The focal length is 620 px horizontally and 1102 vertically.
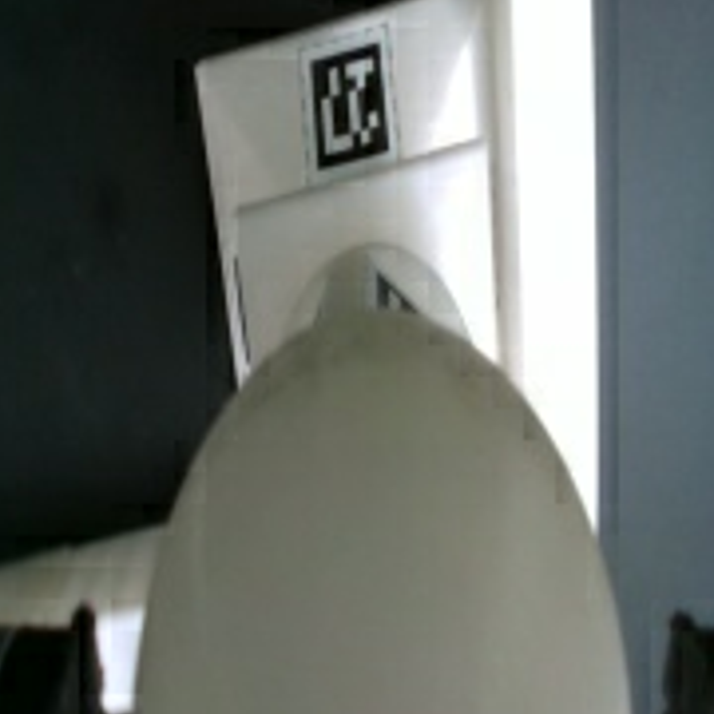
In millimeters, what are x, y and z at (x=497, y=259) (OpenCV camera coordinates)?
(43, -17, 192)

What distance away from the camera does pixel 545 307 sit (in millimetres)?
175

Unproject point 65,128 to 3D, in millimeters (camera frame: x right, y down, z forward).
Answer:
(-89, -39, 189)

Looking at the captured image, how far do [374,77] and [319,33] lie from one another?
0.70 inches

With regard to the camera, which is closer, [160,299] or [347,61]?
[347,61]

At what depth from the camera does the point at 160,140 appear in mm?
191

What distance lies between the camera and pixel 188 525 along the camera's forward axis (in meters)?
0.073

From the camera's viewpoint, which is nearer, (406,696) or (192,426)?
(406,696)

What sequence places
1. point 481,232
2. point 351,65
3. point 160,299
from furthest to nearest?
point 160,299
point 351,65
point 481,232

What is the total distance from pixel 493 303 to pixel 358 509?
3.06 inches

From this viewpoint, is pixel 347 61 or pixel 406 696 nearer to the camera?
pixel 406 696

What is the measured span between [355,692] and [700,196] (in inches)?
7.10

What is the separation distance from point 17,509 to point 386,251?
5.98 inches

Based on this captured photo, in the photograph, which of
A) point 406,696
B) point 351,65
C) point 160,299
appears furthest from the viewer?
point 160,299

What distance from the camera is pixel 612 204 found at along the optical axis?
20.2 centimetres

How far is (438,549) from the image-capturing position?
70mm

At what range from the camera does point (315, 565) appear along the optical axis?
69mm

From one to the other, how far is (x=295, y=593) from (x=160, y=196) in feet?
0.470

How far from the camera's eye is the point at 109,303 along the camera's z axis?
20.0cm

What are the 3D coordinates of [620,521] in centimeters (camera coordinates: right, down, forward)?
(9.3, 3.3, 22.5)

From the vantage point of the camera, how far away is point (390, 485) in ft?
0.233

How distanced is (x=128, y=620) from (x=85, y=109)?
0.089m

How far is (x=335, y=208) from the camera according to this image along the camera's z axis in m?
0.135
